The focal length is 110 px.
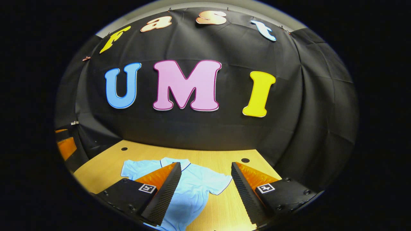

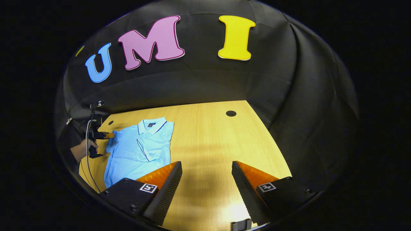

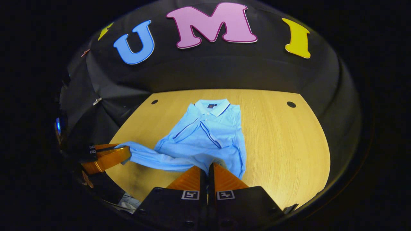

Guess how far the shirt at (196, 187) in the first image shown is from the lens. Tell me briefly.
The depth is 332 mm.
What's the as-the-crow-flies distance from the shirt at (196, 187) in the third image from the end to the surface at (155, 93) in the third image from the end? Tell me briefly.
I get 594 mm.
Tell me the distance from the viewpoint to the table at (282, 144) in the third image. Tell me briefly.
I'd estimate 274 mm.
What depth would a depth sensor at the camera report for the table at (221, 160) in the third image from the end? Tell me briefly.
Estimated at 557 mm.
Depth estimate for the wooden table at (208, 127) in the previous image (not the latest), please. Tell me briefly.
Approximately 441 mm.
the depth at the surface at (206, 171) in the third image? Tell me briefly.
Somewhere near 115 mm.
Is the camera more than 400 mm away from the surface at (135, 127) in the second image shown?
Yep.
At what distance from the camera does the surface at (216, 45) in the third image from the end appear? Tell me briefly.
447 mm, roughly.
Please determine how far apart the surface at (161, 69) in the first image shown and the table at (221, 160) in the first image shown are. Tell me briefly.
696 mm or so.
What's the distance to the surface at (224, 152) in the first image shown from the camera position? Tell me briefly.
It's 660 mm away.
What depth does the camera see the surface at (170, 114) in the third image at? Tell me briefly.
518 mm.
